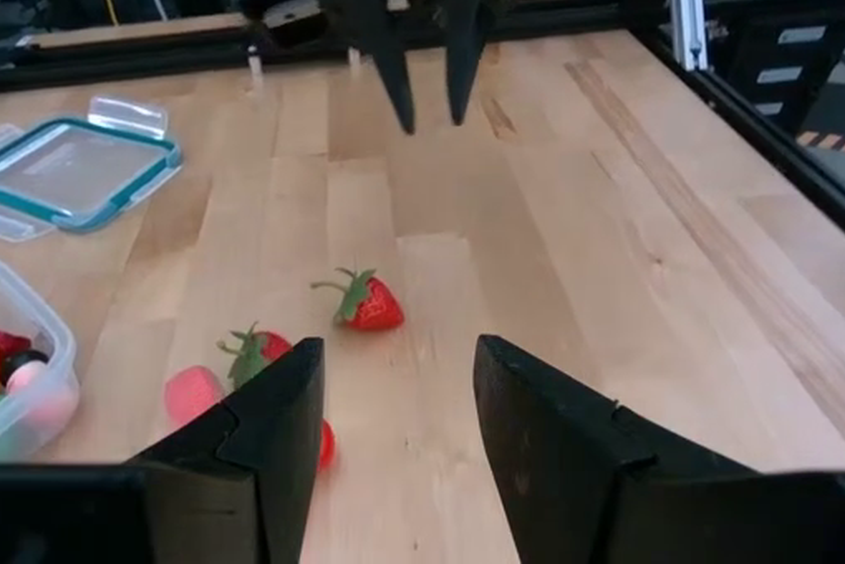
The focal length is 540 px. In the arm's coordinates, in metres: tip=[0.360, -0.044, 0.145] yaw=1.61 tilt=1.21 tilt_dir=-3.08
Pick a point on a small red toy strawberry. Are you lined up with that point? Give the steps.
Small red toy strawberry: at (370, 309)
Going straight down, the gripper lands: below the image
Error right in the image ≈ -0.008 m
Error up in the image ≈ 0.141 m
Image right, in the arm's axes = (cos(yaw), sin(yaw)) = (cos(1.61), sin(1.61)) = (-0.039, 0.999)
Image up, in the arm's axes = (-sin(yaw), cos(yaw)) = (-0.999, -0.039)
Move = error right * image right + error up * image up = -0.008 * (-0.039, 0.999) + 0.141 * (-0.999, -0.039) = (-0.141, -0.013) m
Target = tip + move = (0.360, -0.044) + (-0.141, -0.013) = (0.219, -0.057) m
Length of the move = sqrt((-0.141)^2 + (-0.013)^2) = 0.142 m
Lined up (within 0.02 m)? 0.142 >= 0.02, so no
